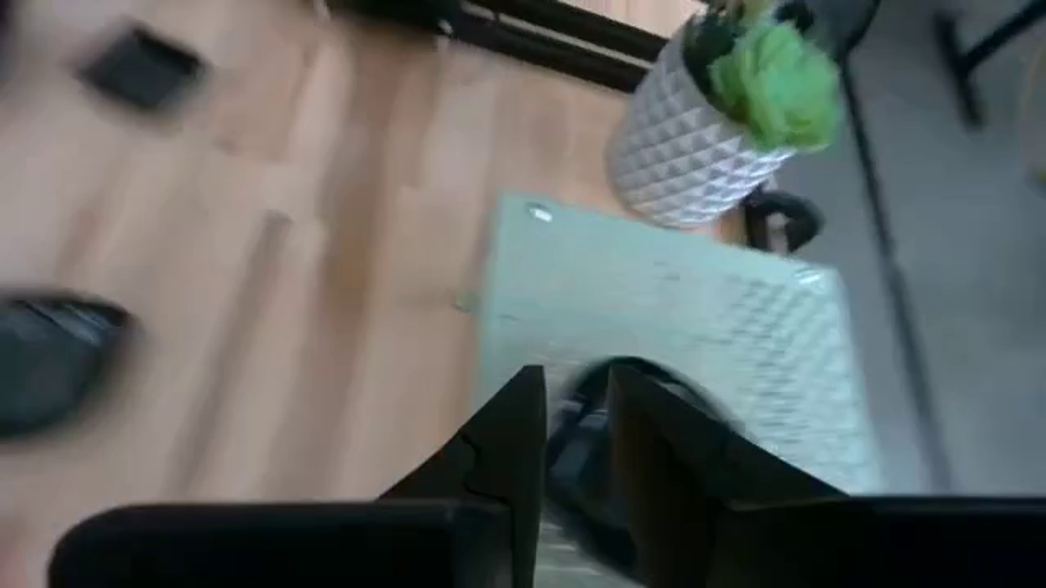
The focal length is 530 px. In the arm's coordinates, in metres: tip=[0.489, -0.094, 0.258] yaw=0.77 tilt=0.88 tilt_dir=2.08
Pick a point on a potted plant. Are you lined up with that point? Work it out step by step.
Potted plant: at (736, 100)
Going straight down, the gripper lands at: (421, 507)
Gap right in the image: about 0.166 m
Gap up in the image: about 0.249 m
Image right, in the arm's axes = (cos(yaw), sin(yaw)) = (cos(0.77), sin(0.77)) = (0.718, 0.696)
Image up, in the arm's axes = (-sin(yaw), cos(yaw)) = (-0.696, 0.718)
Move = gap right * image right + gap up * image up = 0.166 * (0.718, 0.696) + 0.249 * (-0.696, 0.718) = (-0.054, 0.294) m
Goal = tip + move = (0.489, -0.094) + (-0.054, 0.294) = (0.435, 0.200) m
Distance to move = sqrt((-0.054)^2 + 0.294^2) = 0.299 m
Lined up (within 0.02 m)? 0.299 >= 0.02, so no
